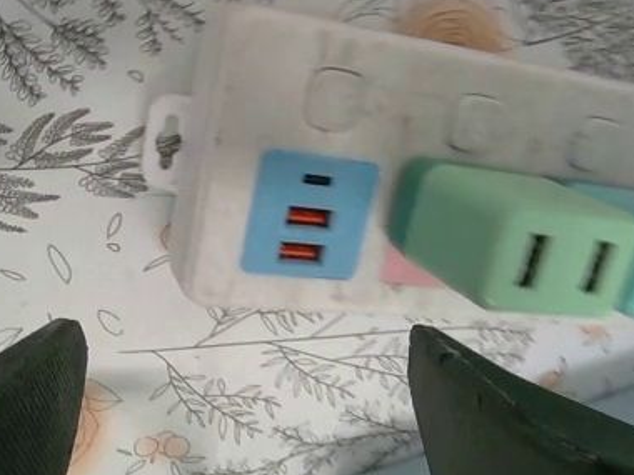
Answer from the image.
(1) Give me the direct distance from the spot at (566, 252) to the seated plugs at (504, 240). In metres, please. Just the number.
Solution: 0.016
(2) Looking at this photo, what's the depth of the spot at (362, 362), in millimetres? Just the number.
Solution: 238
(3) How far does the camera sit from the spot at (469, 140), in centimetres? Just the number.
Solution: 18.5
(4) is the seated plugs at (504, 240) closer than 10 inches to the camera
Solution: yep
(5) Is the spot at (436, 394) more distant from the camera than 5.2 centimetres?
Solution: yep
